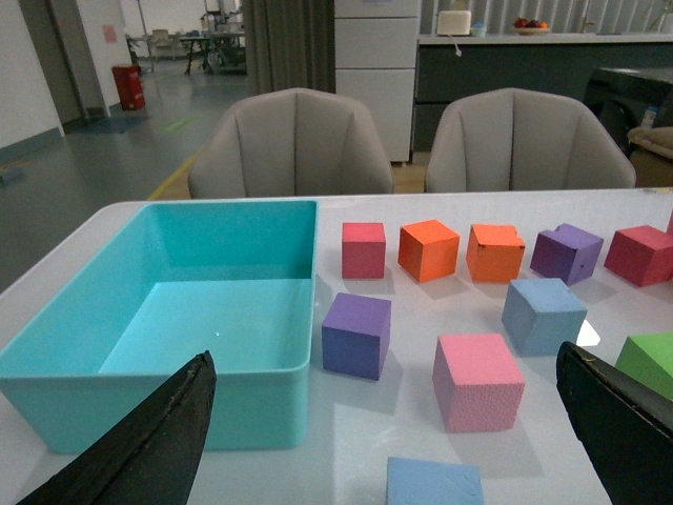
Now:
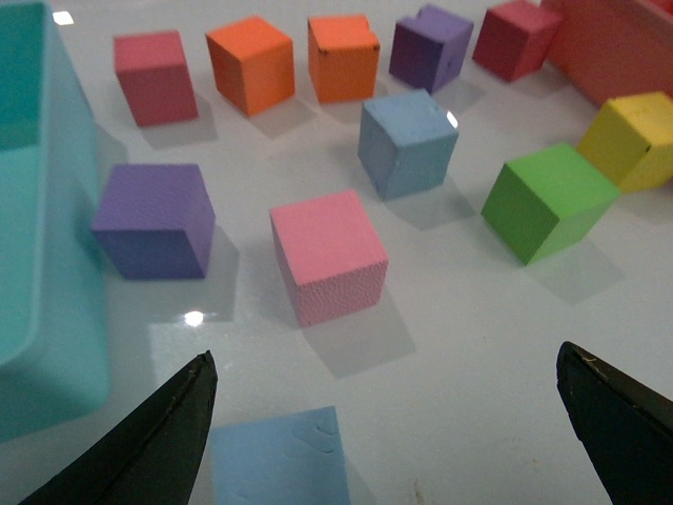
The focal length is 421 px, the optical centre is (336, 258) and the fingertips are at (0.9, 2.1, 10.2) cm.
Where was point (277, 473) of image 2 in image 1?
[433, 497]
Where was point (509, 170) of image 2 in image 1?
[632, 343]
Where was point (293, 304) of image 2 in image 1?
[443, 412]
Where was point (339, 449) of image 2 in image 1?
[480, 495]
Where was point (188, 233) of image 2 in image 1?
[381, 340]
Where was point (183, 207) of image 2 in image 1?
[380, 323]
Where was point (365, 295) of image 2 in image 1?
[502, 414]
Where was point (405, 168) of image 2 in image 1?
[541, 331]
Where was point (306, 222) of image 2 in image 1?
[464, 347]
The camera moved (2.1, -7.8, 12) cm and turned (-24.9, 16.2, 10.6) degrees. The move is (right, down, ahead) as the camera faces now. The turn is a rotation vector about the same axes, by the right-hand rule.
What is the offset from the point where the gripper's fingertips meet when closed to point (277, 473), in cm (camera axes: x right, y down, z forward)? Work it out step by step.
Same point in image 1: (433, 497)
Lens distortion: small
Corrected for the turn = (433, 497) rotated by (24.9, -16.2, -10.6) degrees = (327, 281)
Parallax in y = 281 - 473 = -192 px
Pixels from centre = 281 - 258 = 23 px
Depth = (focal length * move down - pixels from centre * move ahead) / parallax = (421 * (-7.8) - 23 * 12) / (-192) = (-3283.8 - 276) / (-192) = -3559.8 / (-192) = 18.5 cm
Right of the camera = (x - centre x) * depth / focal length = (277 - 336) * 18.5 / 421 = -2.6 cm
Down from the camera = (y - centre y) * depth / focal length = (473 - 258) * 18.5 / 421 = 9.4 cm
From the fingertips = (right, down, depth) - fingertips = (-2.6, 9.4, 18.5) - (0.9, 2.1, 10.2) = (-3.5, 7.3, 8.3) cm
Is that point where the fingertips would close? no
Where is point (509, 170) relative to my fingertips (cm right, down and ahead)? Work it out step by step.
Same point in image 1: (632, 343)
Lens distortion: small
Corrected for the turn = (632, 343) rotated by (24.9, -16.2, -10.6) degrees = (479, 118)
Parallax in y = 118 - 170 = -52 px
Pixels from centre = 118 - 258 = -140 px
Depth = (focal length * move down - pixels from centre * move ahead) / parallax = (421 * (-7.8) - (-140) * 12) / (-52) = (-3283.8 - (-1680)) / (-52) = -1603.8 / (-52) = 30.8 cm
Right of the camera ≈ 12.8 cm
Down from the camera ≈ -6.5 cm
From the fingertips = (right, down, depth) - fingertips = (12.8, -6.5, 30.8) - (0.9, 2.1, 10.2) = (11.9, -8.6, 20.6) cm
Is that point where the fingertips would close? no
